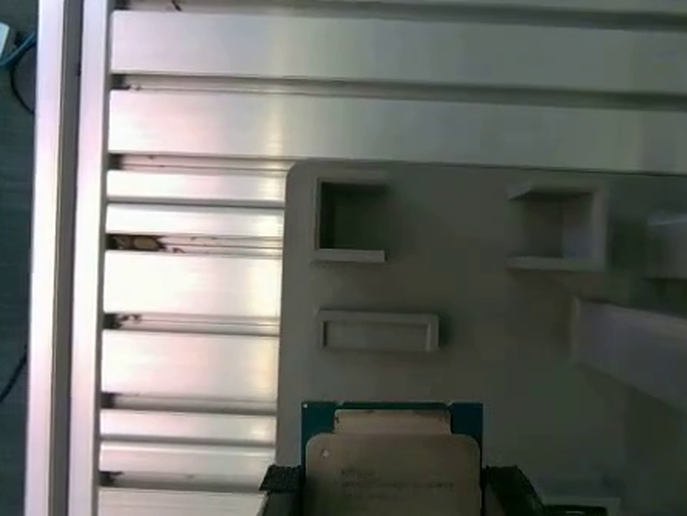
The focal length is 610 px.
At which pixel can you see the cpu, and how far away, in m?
(392, 502), 0.144 m

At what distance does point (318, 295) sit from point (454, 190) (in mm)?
83

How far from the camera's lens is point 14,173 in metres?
1.126

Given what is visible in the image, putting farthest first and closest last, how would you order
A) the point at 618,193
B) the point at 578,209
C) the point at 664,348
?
the point at 618,193, the point at 578,209, the point at 664,348

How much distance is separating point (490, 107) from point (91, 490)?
275 millimetres

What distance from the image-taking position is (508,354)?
0.965 feet

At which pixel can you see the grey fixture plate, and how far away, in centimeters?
(510,342), 29.4 centimeters

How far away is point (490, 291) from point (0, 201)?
43.20 inches

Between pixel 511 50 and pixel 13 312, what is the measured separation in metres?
1.105

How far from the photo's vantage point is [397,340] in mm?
286

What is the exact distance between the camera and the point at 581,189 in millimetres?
257

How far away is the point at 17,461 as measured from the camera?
114.1 cm

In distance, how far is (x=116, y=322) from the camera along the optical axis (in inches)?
12.19

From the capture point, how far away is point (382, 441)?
14.6 cm

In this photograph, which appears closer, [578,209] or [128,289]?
[578,209]

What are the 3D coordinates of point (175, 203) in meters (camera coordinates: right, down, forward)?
(-0.083, -0.027, 0.305)

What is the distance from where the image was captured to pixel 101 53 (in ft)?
0.991

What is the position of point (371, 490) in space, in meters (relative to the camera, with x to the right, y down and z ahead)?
(0.007, 0.055, 0.145)

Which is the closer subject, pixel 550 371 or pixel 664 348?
pixel 664 348
